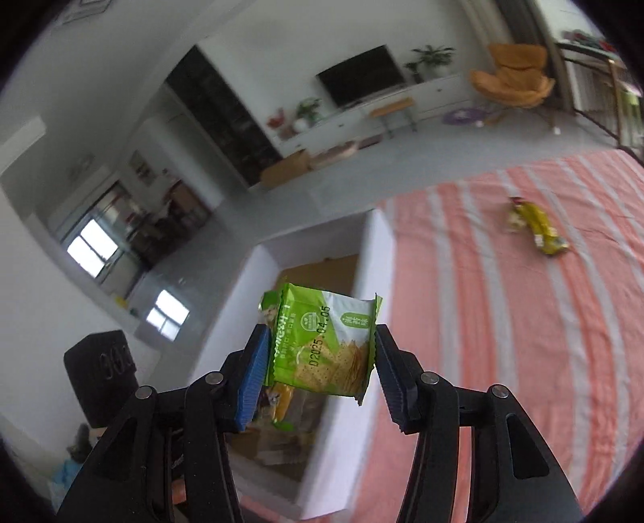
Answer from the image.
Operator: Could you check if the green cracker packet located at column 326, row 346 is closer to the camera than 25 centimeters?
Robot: yes
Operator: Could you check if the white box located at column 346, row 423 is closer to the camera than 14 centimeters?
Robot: no
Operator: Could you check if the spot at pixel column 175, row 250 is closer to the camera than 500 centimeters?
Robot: yes
